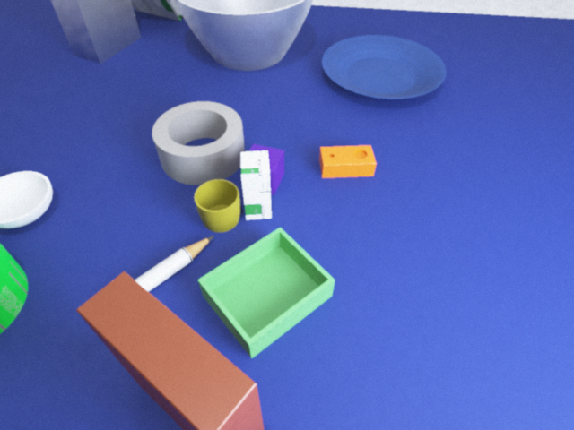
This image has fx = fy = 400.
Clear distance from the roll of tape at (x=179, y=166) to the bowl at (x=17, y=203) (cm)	12.9
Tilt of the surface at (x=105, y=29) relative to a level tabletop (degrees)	90
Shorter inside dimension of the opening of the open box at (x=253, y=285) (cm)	7.6
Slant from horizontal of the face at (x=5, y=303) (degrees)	89
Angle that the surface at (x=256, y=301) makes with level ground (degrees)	0
